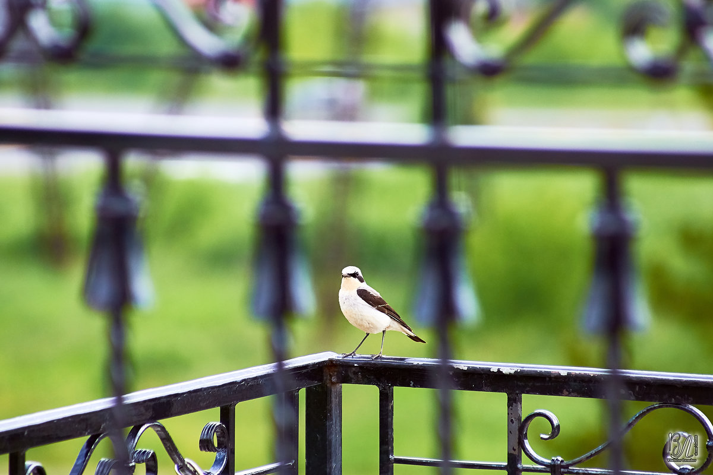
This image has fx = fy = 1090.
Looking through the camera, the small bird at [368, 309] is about 56.5 inches away.
